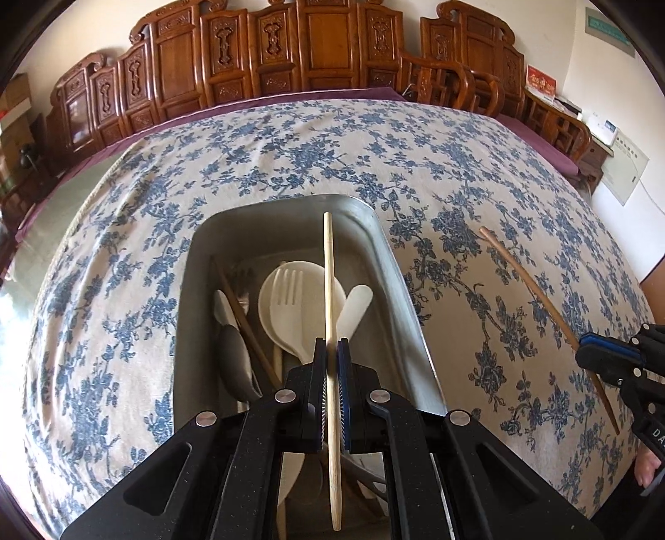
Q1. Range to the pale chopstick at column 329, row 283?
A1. The depth is 14 cm.

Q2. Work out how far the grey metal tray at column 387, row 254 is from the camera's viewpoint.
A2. The grey metal tray at column 387, row 254 sits about 15 cm away.

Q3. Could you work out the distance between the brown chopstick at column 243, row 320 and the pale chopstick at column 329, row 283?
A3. Just about 6 cm.

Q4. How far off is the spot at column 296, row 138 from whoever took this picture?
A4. Approximately 34 cm.

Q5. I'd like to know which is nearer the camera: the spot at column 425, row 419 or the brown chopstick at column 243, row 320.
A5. The spot at column 425, row 419, it seems.

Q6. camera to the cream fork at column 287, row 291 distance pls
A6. The depth is 16 cm.

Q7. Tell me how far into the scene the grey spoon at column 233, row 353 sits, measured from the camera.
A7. Depth: 14 cm.

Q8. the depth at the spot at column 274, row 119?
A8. Depth: 40 cm.

